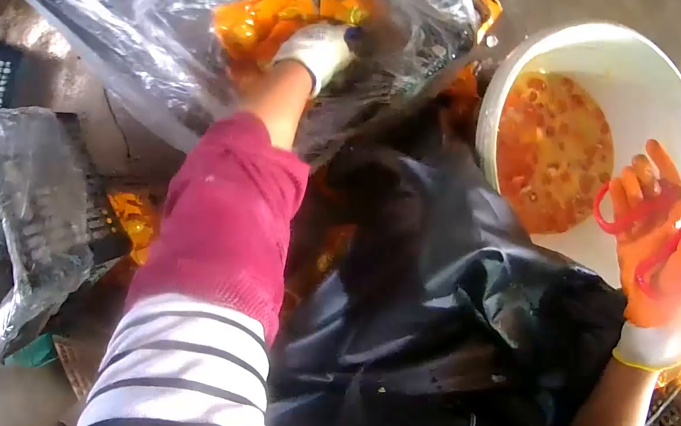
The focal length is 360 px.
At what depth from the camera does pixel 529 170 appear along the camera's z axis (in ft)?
1.69

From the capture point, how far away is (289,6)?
0.44m

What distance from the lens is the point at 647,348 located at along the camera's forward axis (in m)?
0.20

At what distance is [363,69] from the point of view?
44.3 cm

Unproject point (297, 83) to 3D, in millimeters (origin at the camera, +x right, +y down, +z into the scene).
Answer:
(-43, -124, 328)

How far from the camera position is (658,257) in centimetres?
20.8

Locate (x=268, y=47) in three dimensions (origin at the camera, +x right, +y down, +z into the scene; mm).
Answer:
(-106, -235, 466)

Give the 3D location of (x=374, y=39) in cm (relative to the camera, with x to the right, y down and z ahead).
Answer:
(4.5, -24.4, 45.8)

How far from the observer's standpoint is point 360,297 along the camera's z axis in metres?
0.30

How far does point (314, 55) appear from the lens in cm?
36.5

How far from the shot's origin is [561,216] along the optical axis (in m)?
0.52

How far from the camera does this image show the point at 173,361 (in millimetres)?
133
